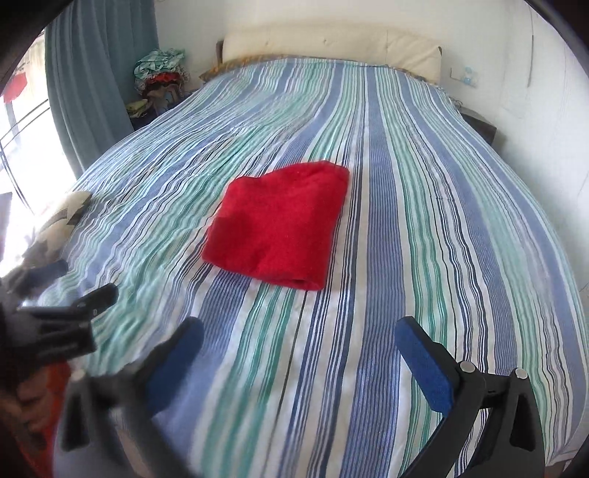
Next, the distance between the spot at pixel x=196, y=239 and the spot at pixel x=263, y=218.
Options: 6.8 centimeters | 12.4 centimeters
12.4 centimeters
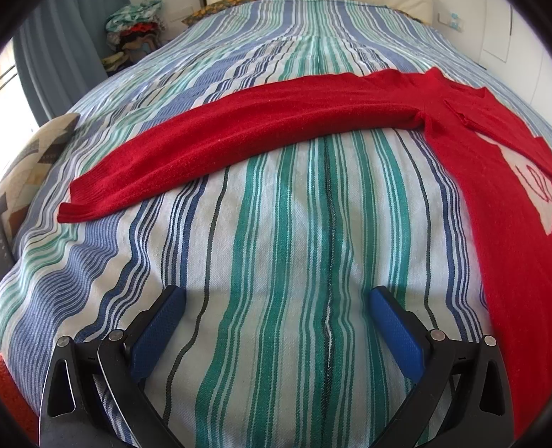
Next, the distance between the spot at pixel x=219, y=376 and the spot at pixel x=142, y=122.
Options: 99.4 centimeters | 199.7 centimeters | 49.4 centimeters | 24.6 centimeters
24.6 centimeters
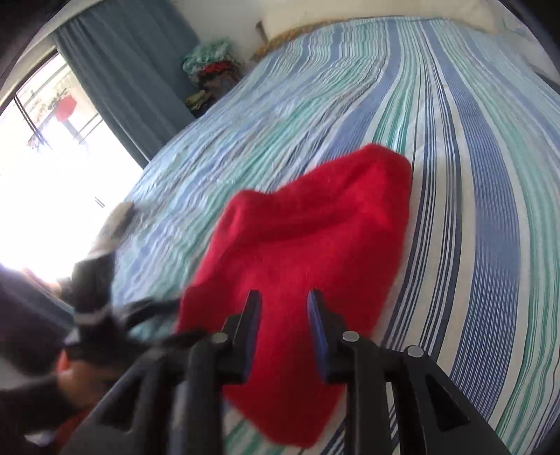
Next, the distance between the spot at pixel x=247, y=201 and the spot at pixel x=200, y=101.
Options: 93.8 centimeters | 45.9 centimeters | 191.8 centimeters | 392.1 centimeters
191.8 centimeters
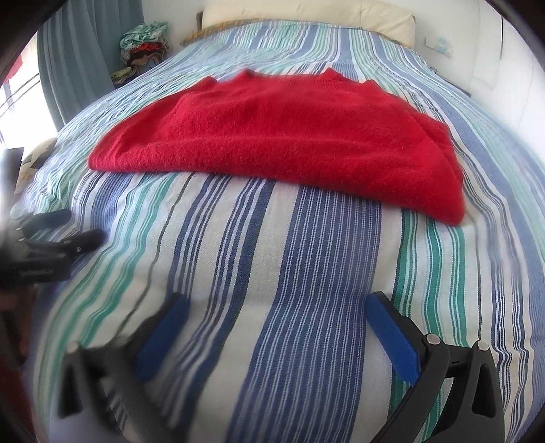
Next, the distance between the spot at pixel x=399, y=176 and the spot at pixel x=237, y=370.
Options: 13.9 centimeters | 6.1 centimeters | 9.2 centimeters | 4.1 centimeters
13.9 centimeters
